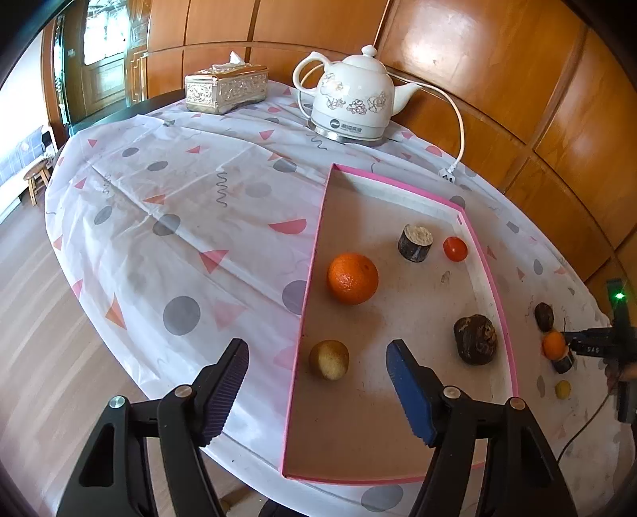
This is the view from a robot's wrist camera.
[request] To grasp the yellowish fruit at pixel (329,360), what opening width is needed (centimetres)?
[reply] 2.5 cm.
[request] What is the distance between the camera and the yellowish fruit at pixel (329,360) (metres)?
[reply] 0.138 m.
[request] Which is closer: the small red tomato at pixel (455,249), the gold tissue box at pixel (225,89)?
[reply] The small red tomato.
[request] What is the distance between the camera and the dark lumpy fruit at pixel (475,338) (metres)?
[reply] 0.170 m.
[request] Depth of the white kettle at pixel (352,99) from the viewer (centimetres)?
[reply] 32.4 cm.
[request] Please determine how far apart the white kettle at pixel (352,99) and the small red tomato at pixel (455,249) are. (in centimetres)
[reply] 29.2 cm.
